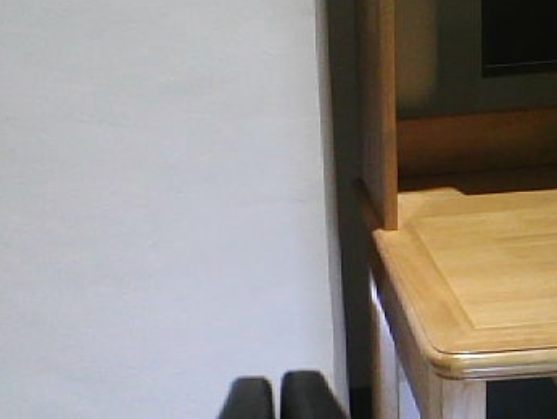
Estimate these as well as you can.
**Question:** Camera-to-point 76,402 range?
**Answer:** roughly 0.95 meters

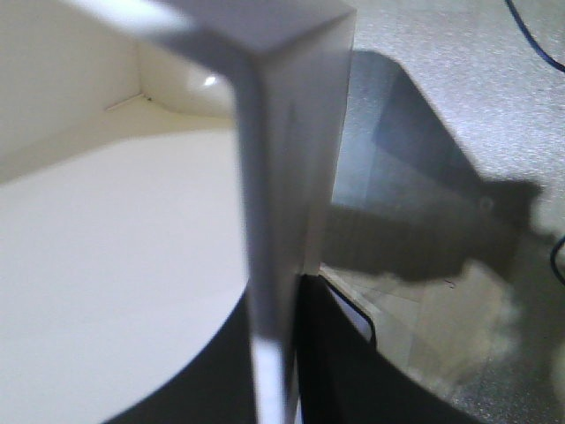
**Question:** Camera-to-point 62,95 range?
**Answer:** roughly 0.42 meters

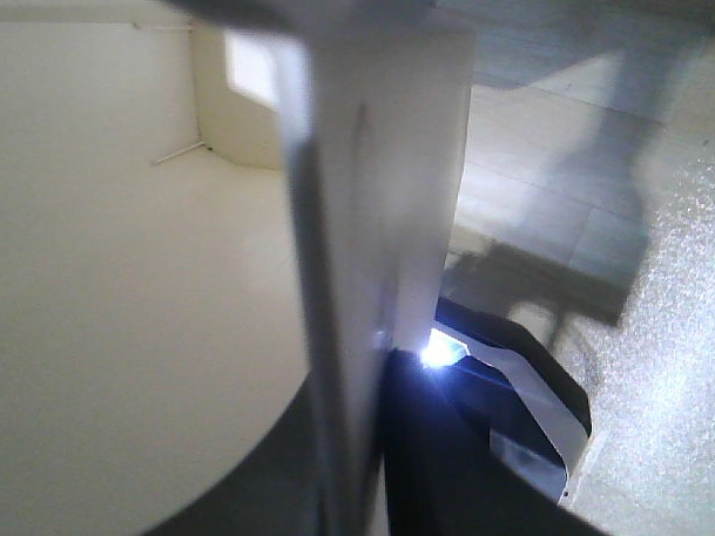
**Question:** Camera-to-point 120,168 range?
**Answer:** roughly 0.46 meters

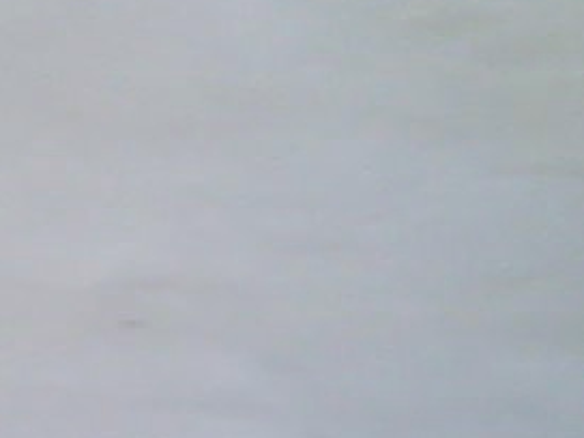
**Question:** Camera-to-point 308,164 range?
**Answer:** roughly 1.03 meters

